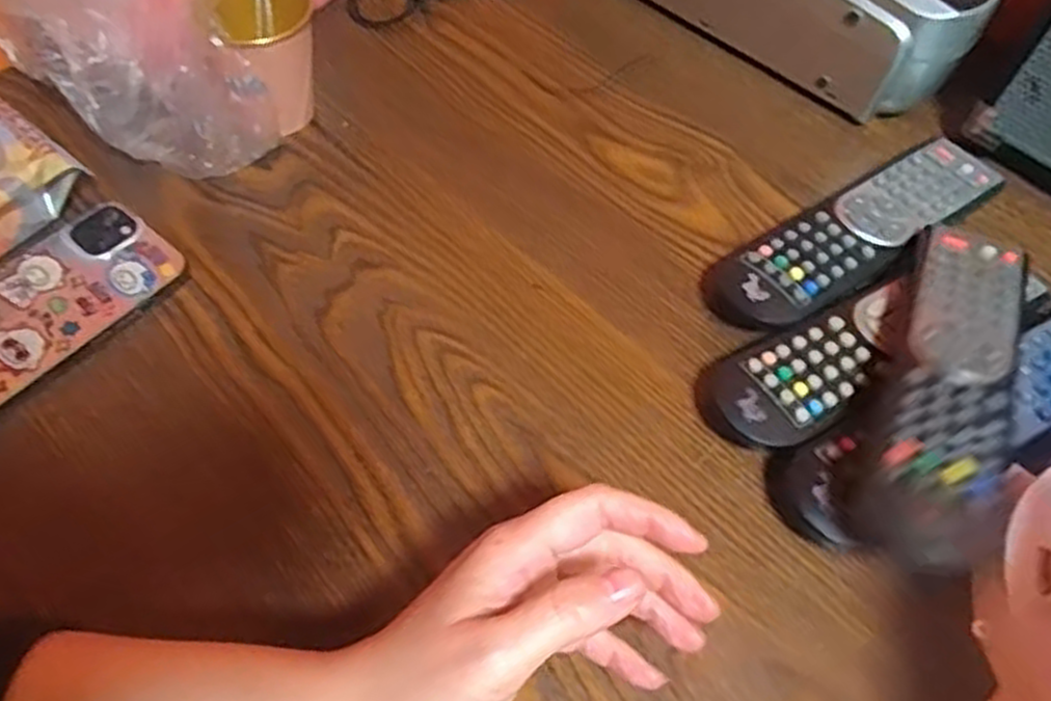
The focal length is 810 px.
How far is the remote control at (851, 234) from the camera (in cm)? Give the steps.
Opposite edges: (715, 315), (985, 162)
Real size parallel to the image plane ~ 16.8 cm
Size in pixels = sqrt((985 - 715)**2 + (315 - 162)**2) = 310 px
Distance from the camera = focal length * real size / size in pixels = 810 * 16.8 / 310 = 43.9 cm
